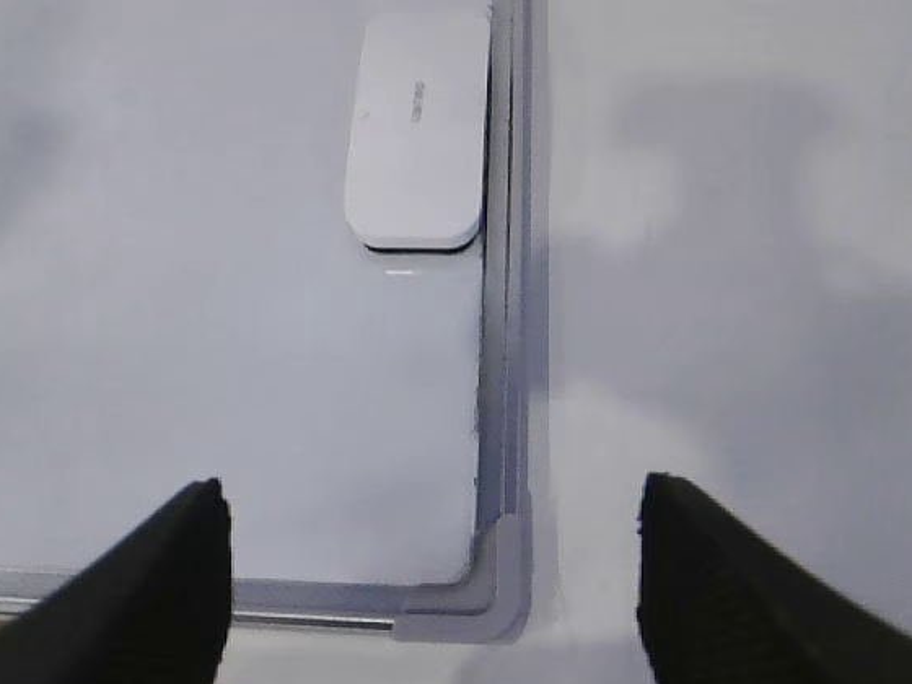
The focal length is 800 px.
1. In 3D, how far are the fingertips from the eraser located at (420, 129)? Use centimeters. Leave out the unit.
28.1
